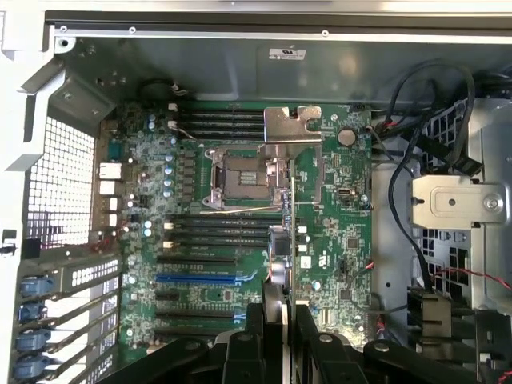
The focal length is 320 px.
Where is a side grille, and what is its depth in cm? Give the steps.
Location: (59, 183)
Edge pixels: (56, 247), (65, 124)
Span in pixels = sqrt((65 - 56)^2 + (247 - 124)^2) = 123 px
Physical span: about 10.9 cm
Distance = focal length * physical span / span in pixels = 320 * 10.9 / 123 = 28.4 cm
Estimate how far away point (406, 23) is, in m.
0.220
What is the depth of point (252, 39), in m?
0.227
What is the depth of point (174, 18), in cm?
22.3
